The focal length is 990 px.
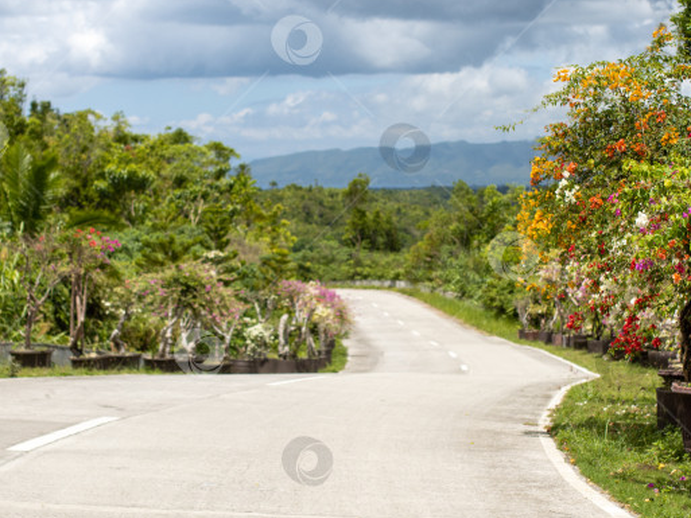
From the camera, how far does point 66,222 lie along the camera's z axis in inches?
841

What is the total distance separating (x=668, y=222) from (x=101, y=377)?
1151 centimetres

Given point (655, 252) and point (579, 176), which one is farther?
point (579, 176)

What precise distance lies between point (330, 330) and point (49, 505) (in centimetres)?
3029

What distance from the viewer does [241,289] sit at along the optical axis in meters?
32.6

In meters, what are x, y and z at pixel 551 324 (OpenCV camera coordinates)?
(8.96, 2.89, 44.05)

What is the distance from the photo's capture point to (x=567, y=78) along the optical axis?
40.7 feet

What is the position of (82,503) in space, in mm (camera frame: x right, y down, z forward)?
(-1909, 1785, 7098)

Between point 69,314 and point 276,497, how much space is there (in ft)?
60.6

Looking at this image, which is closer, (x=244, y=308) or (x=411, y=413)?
(x=411, y=413)

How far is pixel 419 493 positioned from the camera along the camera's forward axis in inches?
317

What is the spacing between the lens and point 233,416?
40.8 ft

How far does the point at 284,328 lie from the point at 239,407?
17.1 m

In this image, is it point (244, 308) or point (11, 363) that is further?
point (244, 308)

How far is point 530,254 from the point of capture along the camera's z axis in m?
43.3

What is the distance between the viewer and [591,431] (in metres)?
12.0

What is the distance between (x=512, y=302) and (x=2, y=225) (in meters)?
30.8

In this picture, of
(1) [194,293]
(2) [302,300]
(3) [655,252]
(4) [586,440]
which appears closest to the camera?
(3) [655,252]

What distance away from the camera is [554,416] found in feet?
45.9

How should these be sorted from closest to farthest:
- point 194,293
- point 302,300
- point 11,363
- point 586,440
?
point 586,440
point 11,363
point 194,293
point 302,300

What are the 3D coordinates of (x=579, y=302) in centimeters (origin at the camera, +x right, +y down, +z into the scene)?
(679, 126, 2939)

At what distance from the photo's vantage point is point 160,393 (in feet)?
48.9

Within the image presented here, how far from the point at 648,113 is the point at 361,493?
6504 millimetres
